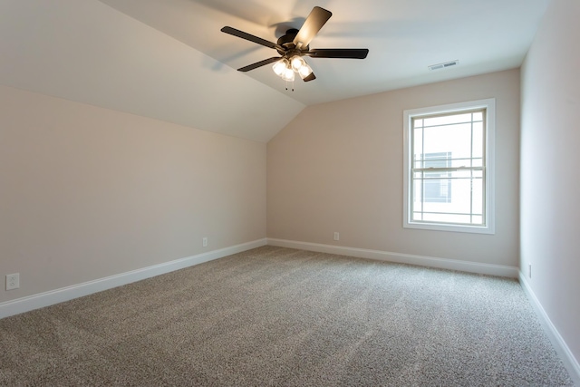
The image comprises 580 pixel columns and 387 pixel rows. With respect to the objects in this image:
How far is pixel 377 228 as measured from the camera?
4574 mm

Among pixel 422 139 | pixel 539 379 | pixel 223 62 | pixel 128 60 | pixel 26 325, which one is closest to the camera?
pixel 539 379

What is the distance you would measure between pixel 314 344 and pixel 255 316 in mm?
684

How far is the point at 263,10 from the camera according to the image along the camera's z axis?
2.44 m

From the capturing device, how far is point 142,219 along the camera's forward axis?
3678 millimetres

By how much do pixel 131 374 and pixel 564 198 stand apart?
311cm

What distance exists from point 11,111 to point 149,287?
2214mm

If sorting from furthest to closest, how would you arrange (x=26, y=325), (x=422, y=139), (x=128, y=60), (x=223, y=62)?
1. (x=422, y=139)
2. (x=223, y=62)
3. (x=128, y=60)
4. (x=26, y=325)

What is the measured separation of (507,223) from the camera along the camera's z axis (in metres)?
3.67

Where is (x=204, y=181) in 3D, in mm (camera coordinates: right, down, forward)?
(-1380, -190, 4527)

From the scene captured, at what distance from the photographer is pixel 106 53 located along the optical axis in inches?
109

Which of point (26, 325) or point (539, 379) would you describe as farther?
point (26, 325)

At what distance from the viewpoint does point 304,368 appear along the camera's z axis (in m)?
1.83

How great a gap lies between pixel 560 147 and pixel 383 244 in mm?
2768

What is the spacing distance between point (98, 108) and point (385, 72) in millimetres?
3536

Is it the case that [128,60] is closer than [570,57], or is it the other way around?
[570,57]

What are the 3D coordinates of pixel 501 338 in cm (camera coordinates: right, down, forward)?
(166, 114, 220)

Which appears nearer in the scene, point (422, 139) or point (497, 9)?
point (497, 9)

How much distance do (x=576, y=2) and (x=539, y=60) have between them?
1.03 metres

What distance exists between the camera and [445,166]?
419 centimetres

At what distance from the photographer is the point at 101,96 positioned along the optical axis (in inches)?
123

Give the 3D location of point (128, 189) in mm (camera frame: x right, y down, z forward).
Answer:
(-2026, -45, 3518)

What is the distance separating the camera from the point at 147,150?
3719 mm
